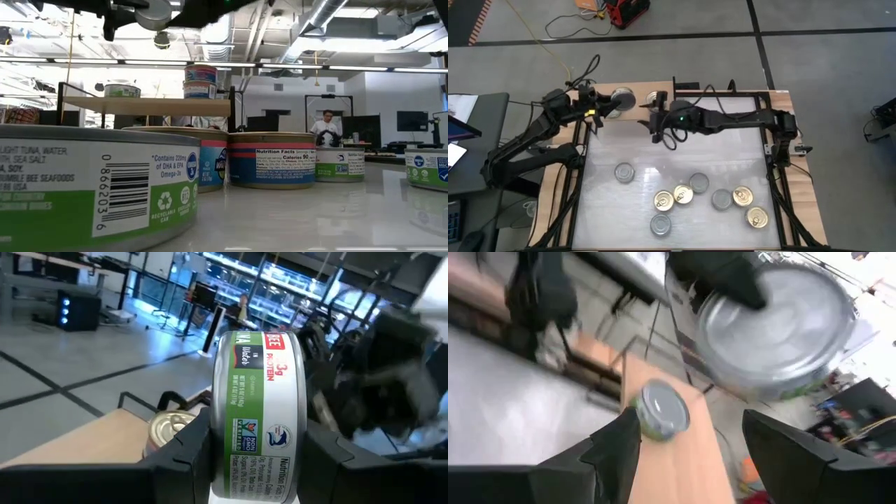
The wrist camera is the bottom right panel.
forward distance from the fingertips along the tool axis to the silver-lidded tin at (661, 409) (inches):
6.1
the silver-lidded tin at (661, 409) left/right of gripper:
left
